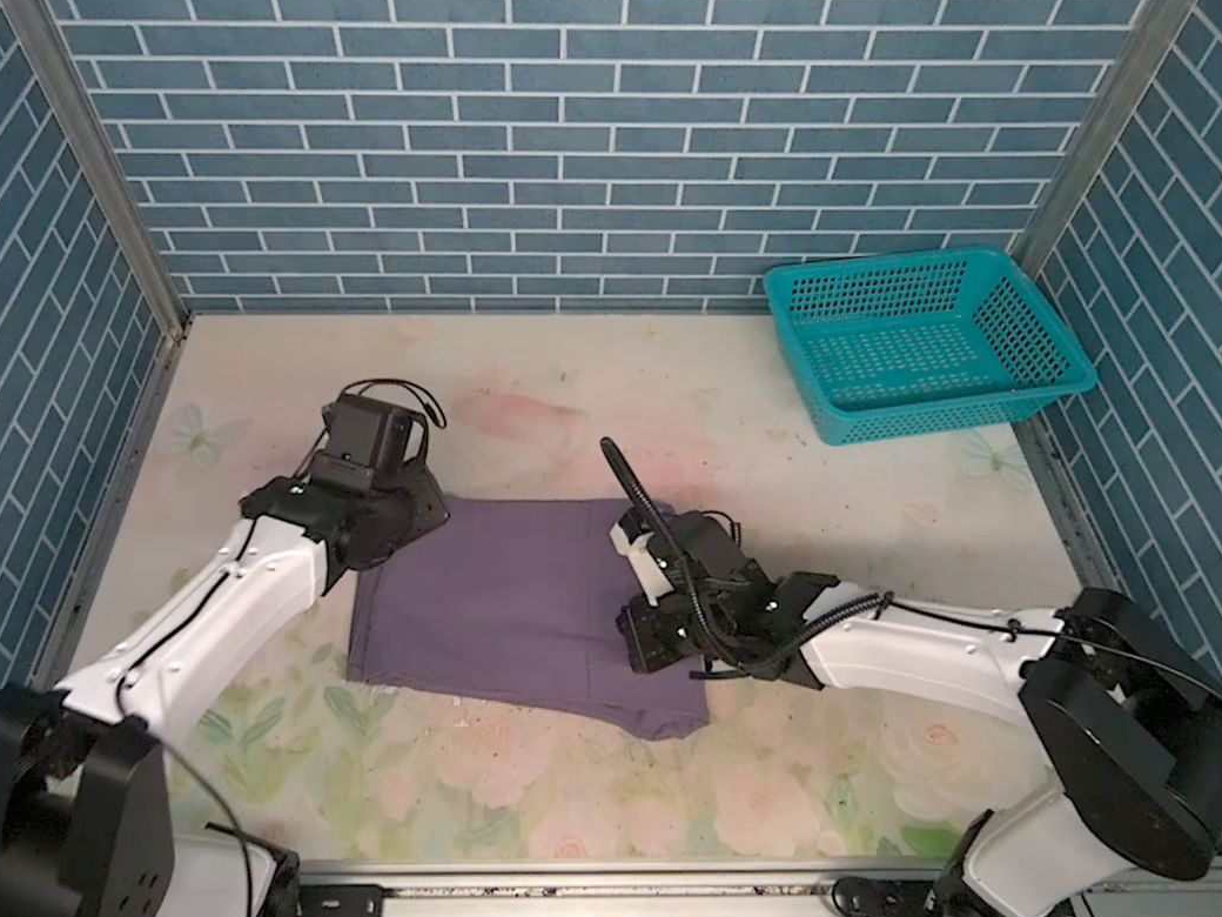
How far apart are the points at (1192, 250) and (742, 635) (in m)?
0.659
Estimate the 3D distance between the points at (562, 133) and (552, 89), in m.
0.058
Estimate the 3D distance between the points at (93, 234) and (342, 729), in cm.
67.6
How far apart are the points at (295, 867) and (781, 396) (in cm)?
78.6
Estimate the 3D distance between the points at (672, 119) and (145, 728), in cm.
84.6
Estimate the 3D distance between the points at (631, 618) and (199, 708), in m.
0.406
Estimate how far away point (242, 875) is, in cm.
42.6
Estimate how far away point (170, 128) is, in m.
1.040
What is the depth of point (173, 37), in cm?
95.2
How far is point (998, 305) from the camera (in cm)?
117.6
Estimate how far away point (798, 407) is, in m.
1.143
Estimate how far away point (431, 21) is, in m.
0.936
